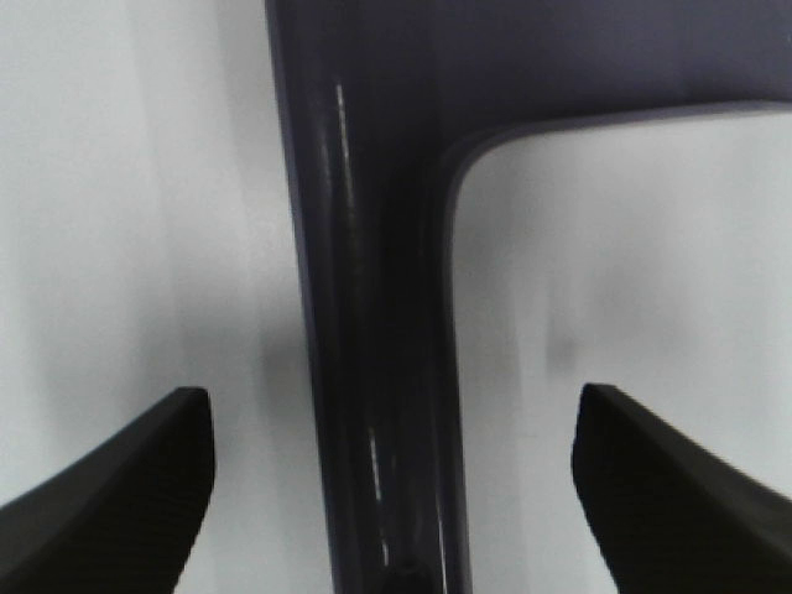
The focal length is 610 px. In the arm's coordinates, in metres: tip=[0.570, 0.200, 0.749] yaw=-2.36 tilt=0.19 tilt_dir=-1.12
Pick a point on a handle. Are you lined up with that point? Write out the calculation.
Handle: at (371, 308)
Going straight down, the gripper lands at: (386, 394)
Error right in the picture ~ -0.004 m
Error up in the picture ~ 0.019 m
Picture right, in the arm's axes = (cos(yaw), sin(yaw)) = (cos(-2.36), sin(-2.36)) = (-0.710, -0.704)
Picture up, in the arm's axes = (-sin(yaw), cos(yaw)) = (0.704, -0.710)
Move = error right * picture right + error up * picture up = -0.004 * (-0.710, -0.704) + 0.019 * (0.704, -0.710) = (0.016, -0.011) m
Target = tip + move = (0.570, 0.200) + (0.016, -0.011) = (0.586, 0.189) m
Length of the move = sqrt(0.016**2 + (-0.011)**2) = 0.019 m
Lined up (within 0.02 m)? 0.019 < 0.02, so yes
